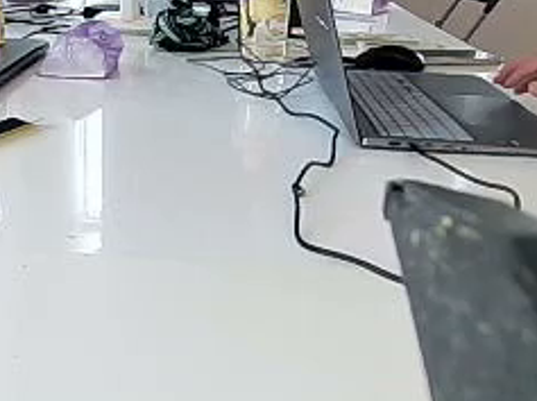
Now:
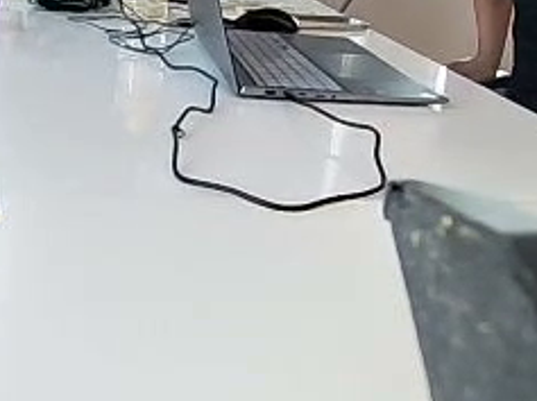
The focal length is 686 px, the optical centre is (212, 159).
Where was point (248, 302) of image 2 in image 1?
[371, 397]
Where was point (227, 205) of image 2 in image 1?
[345, 270]
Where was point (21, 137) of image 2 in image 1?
[143, 194]
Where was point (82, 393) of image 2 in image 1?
out of view
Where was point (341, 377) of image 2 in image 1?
out of view
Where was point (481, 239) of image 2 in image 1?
on the gripper
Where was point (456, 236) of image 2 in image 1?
on the gripper
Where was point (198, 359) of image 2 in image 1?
out of view
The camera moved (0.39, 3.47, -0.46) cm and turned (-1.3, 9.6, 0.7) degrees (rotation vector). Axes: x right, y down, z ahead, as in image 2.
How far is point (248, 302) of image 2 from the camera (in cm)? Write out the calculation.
Match in image 1: (371, 397)
Lens distortion: small
With the camera's turn undone = (371, 397) rotated by (1.3, -9.6, -0.7) degrees = (255, 373)
Parallax in y = 373 - 302 = 71 px
Pixels from centre = 373 - 159 = 214 px
Depth = (focal length · move down - pixels from centre · move ahead) / parallax = (686 · 3.47 - 214 · (-0.46)) / 71 = (2380.42 - (-98.44)) / 71 = 2478.86 / 71 = 34.9 cm
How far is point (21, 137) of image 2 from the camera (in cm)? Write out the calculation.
Match in image 1: (143, 194)
Lens distortion: small
With the camera's turn undone = (143, 194) rotated by (1.3, -9.6, -0.7) degrees = (24, 181)
Parallax in y = 181 - 137 = 44 px
Pixels from centre = 181 - 159 = 22 px
Depth = (focal length · move down - pixels from centre · move ahead) / parallax = (686 · 3.47 - 22 · (-0.46)) / 44 = (2380.42 - (-10.12)) / 44 = 2390.54 / 44 = 54.3 cm
